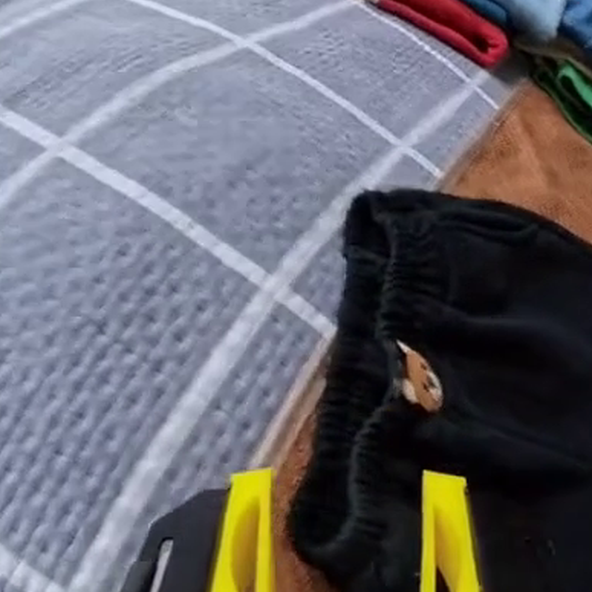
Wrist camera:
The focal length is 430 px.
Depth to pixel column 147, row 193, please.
Roughly 30.1cm.
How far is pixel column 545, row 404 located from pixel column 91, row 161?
Roughly 39.7cm.
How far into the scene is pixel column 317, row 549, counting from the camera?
Roughly 20.9cm.
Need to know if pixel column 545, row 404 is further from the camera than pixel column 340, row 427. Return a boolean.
True
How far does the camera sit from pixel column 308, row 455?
Roughly 24.2cm.
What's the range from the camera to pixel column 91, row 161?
Roughly 30.3cm.
